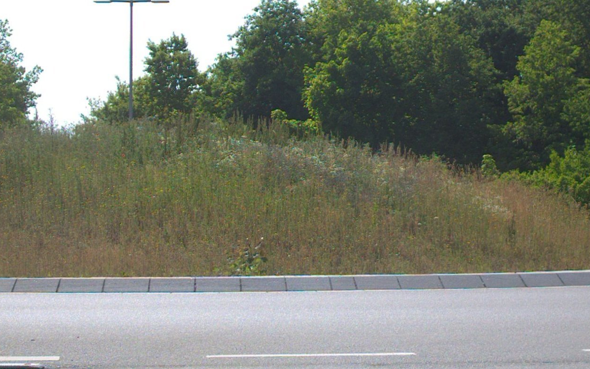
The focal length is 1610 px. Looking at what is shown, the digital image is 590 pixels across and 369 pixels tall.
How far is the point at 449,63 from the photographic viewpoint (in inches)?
2834

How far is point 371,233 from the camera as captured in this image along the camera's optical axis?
24.1 metres

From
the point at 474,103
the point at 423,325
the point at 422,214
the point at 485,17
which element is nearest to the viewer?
the point at 423,325

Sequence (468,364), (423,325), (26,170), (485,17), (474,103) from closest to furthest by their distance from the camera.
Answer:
1. (468,364)
2. (423,325)
3. (26,170)
4. (474,103)
5. (485,17)

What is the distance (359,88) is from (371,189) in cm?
4336

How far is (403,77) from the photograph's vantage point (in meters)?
70.2

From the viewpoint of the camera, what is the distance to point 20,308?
16.1 meters

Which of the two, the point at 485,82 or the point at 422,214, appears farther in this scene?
the point at 485,82

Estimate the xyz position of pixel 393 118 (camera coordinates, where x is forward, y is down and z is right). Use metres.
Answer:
(71.85, -2.95, 4.40)

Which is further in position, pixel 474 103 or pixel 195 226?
pixel 474 103

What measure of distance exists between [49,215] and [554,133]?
44033 millimetres

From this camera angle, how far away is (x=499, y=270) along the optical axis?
64.8ft

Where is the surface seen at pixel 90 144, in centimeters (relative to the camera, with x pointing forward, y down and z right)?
(2981, -73, -378)

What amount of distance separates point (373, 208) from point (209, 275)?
6800 mm

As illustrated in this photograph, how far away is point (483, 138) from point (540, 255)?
48.6 metres

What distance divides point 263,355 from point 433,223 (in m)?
13.0

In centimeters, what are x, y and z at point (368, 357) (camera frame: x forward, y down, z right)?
(1215, 129, 56)

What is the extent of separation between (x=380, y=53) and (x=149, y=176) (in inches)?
1730

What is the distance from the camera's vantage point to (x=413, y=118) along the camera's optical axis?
70164mm

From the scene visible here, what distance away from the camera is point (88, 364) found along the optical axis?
11692mm

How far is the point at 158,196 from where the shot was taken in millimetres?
26096

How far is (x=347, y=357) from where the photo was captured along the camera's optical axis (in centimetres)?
1215

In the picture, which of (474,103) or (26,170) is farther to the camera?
(474,103)
